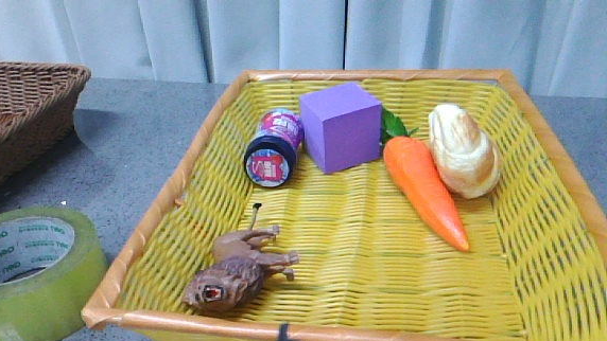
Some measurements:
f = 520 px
(1) gripper aperture needed for the purple block at (x=342, y=111)?
Solution: Best guess: 7.7 cm.
(2) For my depth test, please say which of the toy animal at (x=237, y=275) and the carrot at (x=427, y=191) is the farther object.
Solution: Probably the carrot.
(3) how far away is the purple block at (x=342, y=111) from the camera in this shot
Solution: 47.7 cm from the camera.
(4) Depth reading at the small patterned roll at (x=275, y=148)?
Solution: Depth: 46.7 cm.
